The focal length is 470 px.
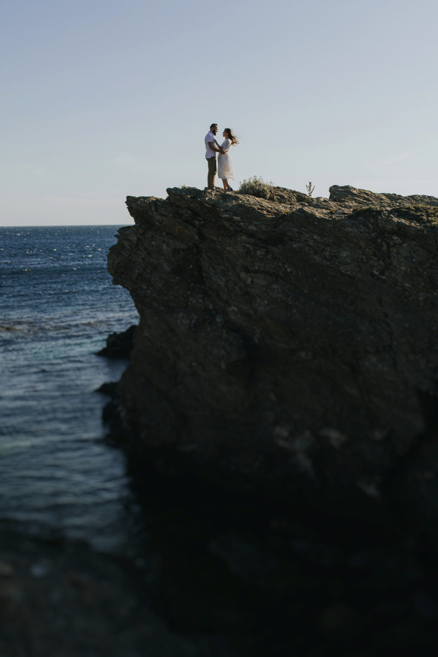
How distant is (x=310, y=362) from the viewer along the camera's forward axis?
16.8m

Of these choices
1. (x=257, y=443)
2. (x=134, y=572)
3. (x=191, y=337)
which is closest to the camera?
(x=134, y=572)

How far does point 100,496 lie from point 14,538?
2.89m

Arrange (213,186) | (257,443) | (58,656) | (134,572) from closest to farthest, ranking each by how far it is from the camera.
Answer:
1. (58,656)
2. (134,572)
3. (257,443)
4. (213,186)

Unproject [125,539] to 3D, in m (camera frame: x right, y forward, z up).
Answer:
(-2.59, 12.98, -5.82)

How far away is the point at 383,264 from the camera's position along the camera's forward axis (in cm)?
1784

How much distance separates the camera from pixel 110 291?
57.8 meters

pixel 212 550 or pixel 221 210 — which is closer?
pixel 212 550

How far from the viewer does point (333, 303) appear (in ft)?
57.7

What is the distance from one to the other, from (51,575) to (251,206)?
584 inches

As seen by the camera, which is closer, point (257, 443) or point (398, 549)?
point (398, 549)

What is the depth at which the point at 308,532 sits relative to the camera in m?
13.1

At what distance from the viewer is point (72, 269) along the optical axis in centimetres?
7919

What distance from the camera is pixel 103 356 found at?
29938mm

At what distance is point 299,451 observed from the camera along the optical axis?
14828mm

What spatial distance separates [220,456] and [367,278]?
850 centimetres

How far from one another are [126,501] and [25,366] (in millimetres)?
15549

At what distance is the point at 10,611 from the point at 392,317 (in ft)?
46.5

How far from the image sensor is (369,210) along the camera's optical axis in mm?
19234

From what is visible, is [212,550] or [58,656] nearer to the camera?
[58,656]

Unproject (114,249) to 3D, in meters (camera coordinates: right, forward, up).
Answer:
(-5.26, 23.62, 3.97)

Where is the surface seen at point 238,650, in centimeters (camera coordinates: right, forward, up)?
(40, 988, -677)

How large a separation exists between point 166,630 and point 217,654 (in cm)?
120
